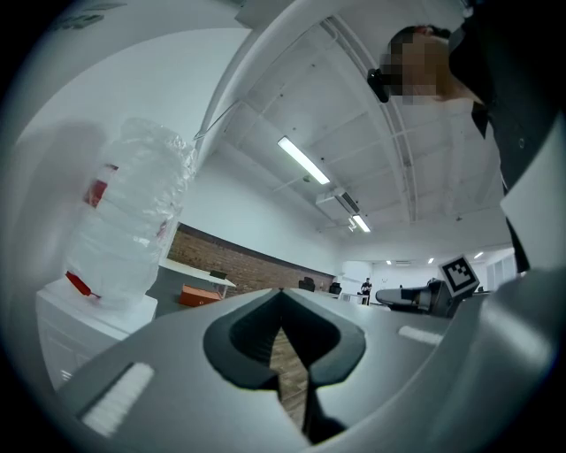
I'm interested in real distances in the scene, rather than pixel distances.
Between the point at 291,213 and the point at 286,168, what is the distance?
4.118ft

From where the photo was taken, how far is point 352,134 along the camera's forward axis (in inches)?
71.68

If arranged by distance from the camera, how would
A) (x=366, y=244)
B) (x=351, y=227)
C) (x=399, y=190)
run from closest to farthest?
(x=399, y=190)
(x=351, y=227)
(x=366, y=244)

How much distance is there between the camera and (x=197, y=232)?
224.2 centimetres

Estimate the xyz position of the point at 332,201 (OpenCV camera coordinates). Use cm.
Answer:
(110.9, -50.5, 267.0)

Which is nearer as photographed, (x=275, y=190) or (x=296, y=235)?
(x=275, y=190)

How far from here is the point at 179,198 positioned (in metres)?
0.310

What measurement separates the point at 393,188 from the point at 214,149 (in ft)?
13.185

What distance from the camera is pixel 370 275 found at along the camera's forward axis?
535.5 cm

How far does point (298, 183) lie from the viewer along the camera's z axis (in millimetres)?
3109

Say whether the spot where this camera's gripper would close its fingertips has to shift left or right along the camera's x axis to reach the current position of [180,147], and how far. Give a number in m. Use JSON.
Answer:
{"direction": "left", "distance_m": 0.247}

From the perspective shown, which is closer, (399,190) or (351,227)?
(399,190)

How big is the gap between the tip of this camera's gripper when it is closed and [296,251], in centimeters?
353.5

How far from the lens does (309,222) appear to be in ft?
13.377

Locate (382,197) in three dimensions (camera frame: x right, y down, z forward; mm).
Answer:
(2647, -709, 2898)

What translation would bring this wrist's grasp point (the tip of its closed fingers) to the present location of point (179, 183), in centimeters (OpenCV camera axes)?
(-26.2, -16.1, 18.0)

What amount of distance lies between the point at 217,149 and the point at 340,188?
2668mm

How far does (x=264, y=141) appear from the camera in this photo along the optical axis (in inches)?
88.03

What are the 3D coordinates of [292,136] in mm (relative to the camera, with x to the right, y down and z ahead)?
(237, -1597, 2144)

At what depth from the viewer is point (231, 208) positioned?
8.448 feet

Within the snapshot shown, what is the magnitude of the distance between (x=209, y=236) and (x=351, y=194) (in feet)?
11.202

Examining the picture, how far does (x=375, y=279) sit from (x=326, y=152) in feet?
19.297

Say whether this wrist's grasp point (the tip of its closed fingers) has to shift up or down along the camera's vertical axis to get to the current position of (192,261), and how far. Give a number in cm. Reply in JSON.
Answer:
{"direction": "down", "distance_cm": 59.1}

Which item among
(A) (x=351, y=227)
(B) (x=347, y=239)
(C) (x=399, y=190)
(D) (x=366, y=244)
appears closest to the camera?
(C) (x=399, y=190)

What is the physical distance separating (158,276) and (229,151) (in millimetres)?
2546

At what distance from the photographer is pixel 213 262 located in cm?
233.9

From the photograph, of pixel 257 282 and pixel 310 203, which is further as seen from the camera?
pixel 310 203
